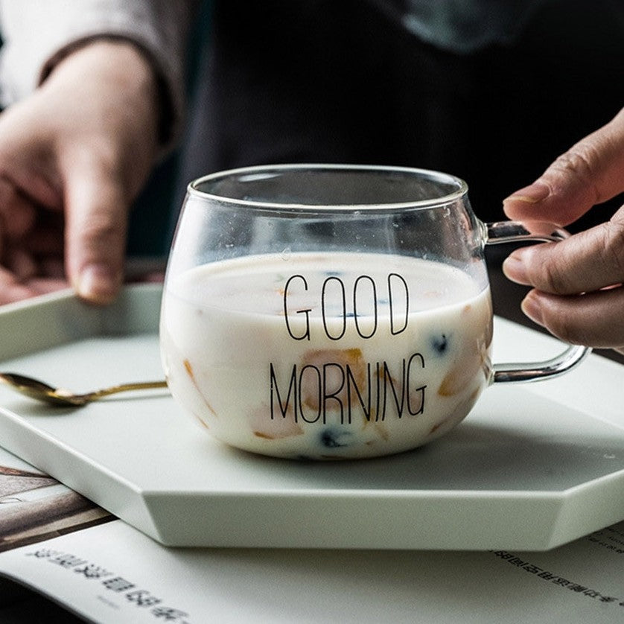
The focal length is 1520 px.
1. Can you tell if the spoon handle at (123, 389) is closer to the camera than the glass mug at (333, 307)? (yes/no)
no
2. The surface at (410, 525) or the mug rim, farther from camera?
the mug rim
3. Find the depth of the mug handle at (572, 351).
47.0 centimeters
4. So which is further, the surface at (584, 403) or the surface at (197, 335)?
the surface at (584, 403)
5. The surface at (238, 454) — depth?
44.4 centimeters
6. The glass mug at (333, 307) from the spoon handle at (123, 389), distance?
10.8 centimeters
